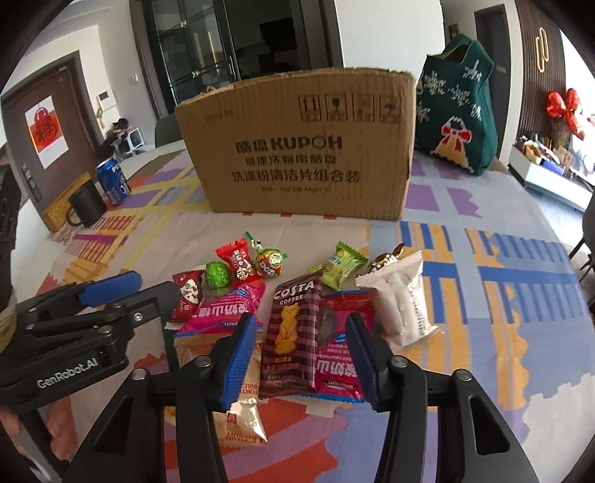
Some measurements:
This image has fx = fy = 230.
### What distance separates the spot at pixel (370, 218) from the camera? Round it.
About 9 in.

### What distance separates the spot at pixel (375, 308) from the camera? Round it.
About 6 in.

### What distance separates the spot at pixel (427, 279) from the camera? Round it.
About 7 in.

### What distance separates the spot at pixel (287, 349) from the camera? Round it.
About 5 in.

